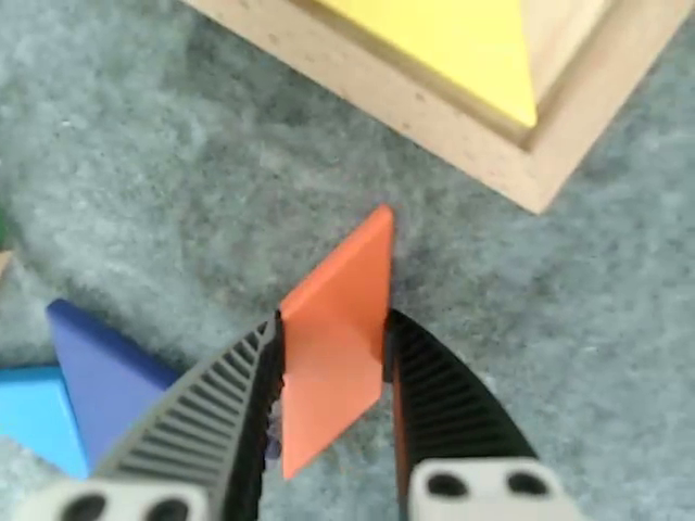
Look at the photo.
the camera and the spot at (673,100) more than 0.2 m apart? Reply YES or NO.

NO

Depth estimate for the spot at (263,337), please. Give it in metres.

0.11 m

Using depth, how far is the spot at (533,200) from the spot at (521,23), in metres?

0.03 m

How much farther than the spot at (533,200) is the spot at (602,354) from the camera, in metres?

0.02 m

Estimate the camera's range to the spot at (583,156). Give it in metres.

0.10 m

